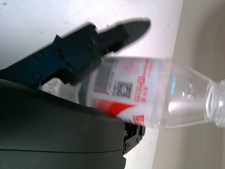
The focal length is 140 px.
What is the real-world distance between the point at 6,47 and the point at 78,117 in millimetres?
105

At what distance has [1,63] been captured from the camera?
0.118 m

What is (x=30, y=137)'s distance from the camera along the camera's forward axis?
5.1 centimetres

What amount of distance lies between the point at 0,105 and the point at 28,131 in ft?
0.041

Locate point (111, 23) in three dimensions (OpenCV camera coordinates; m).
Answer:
(-0.007, -0.106, 0.237)

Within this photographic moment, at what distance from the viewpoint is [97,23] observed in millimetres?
210

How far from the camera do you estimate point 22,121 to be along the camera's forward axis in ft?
0.160

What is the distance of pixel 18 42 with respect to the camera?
4.98 inches

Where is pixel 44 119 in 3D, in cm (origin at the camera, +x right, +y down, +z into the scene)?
(-2.8, 1.4, 5.4)

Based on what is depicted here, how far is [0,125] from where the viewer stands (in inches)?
1.73

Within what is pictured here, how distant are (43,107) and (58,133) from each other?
13mm

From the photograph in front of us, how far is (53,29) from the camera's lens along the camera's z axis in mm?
154

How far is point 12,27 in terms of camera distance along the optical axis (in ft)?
0.396

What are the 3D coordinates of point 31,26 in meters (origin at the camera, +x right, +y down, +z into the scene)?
(-0.082, -0.057, 0.134)

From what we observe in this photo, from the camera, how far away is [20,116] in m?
0.048
